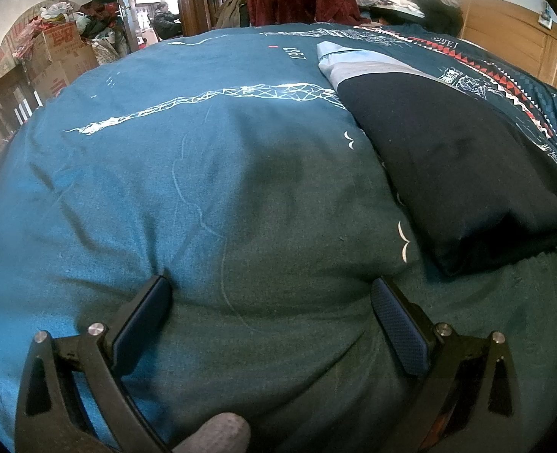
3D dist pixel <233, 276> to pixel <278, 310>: 2.4 cm
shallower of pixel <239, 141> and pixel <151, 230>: Pixel <151, 230>
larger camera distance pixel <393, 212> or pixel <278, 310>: Pixel <393, 212>
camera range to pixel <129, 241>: 10.4 cm
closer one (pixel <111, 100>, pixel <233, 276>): Pixel <233, 276>
